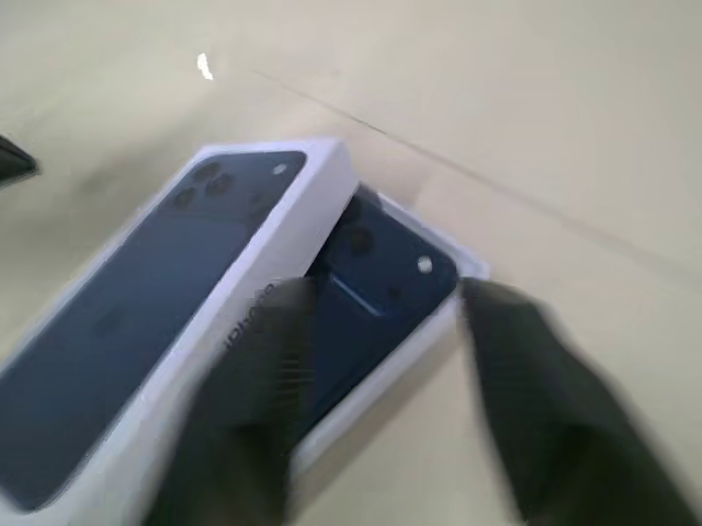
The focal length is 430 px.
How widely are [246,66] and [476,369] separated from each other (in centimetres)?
33.1

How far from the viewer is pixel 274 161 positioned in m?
0.185

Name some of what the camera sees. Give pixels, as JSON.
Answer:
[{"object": "white box", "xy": [444, 307]}]

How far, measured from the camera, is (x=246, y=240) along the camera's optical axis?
6.19 inches

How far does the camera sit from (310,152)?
0.582 feet

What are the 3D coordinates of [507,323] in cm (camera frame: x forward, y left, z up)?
(7.4, -2.8, -1.1)

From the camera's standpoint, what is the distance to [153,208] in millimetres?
205

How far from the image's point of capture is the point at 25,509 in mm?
121

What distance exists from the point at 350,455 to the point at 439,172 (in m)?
0.154

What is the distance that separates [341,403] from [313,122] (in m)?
0.196

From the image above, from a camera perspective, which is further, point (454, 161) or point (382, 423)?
point (454, 161)

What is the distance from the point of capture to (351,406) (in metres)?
0.150

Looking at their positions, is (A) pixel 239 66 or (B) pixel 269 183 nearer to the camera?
(B) pixel 269 183

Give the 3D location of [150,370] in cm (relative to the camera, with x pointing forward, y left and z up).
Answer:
(13.6, 6.1, -3.4)

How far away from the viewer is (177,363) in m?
0.132

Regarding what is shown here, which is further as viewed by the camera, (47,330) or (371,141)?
(371,141)

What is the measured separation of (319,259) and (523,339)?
4.69 inches

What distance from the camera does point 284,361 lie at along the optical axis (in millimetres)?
66
